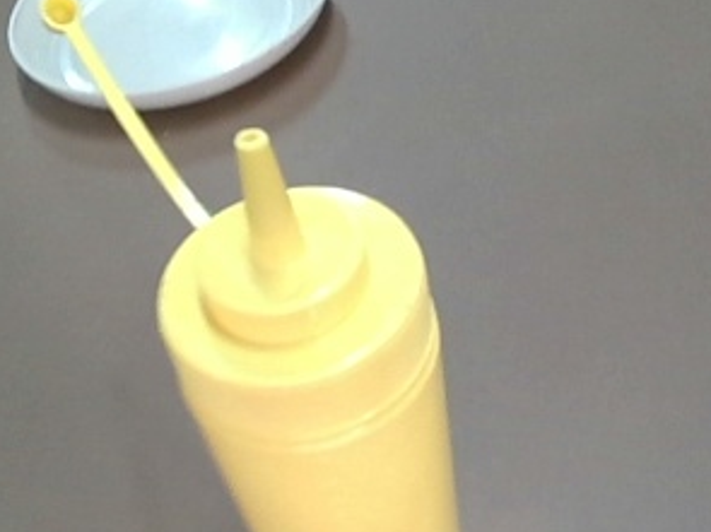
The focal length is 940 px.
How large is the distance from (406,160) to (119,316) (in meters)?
0.162

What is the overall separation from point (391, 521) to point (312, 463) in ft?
0.130

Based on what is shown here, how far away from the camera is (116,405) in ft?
1.313

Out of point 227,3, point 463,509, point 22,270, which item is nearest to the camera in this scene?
point 463,509

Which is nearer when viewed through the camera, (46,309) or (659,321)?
(659,321)

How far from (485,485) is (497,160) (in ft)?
0.602

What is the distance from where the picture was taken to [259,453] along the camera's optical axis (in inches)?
8.22

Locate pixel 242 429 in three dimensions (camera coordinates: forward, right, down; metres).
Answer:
(0.203, -0.025, 0.036)

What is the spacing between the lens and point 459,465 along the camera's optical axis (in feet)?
1.165

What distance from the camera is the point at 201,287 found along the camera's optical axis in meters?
0.200

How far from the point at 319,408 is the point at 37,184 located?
0.367 meters

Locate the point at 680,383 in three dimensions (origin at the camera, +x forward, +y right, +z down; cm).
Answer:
(36.7, 12.8, 4.7)

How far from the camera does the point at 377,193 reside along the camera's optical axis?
46.7 centimetres

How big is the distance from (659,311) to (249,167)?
0.254 metres

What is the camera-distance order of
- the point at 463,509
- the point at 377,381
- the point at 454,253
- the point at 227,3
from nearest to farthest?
1. the point at 377,381
2. the point at 463,509
3. the point at 454,253
4. the point at 227,3

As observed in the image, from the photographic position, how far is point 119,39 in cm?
58.8

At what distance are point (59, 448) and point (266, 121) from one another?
217 mm

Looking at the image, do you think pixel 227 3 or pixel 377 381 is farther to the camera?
pixel 227 3

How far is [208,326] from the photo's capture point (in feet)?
0.656

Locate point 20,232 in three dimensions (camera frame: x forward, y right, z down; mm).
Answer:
(489, -175, -17)

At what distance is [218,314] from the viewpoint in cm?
19.6

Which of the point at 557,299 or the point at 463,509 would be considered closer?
the point at 463,509

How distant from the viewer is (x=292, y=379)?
0.624 ft
